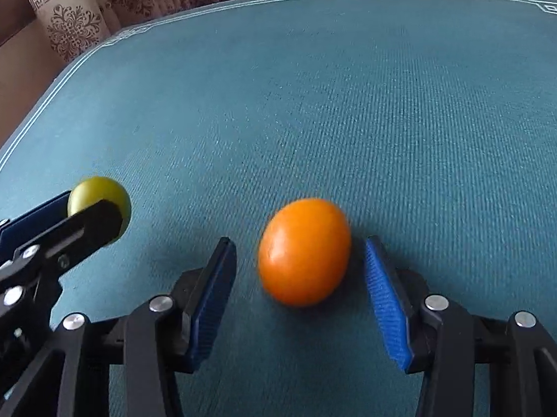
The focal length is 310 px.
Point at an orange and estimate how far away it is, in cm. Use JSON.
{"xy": [303, 255], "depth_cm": 10.7}
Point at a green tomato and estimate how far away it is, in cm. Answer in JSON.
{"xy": [96, 189], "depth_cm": 12.4}
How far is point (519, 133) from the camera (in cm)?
15.8
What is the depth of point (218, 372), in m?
0.11
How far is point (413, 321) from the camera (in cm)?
7.1
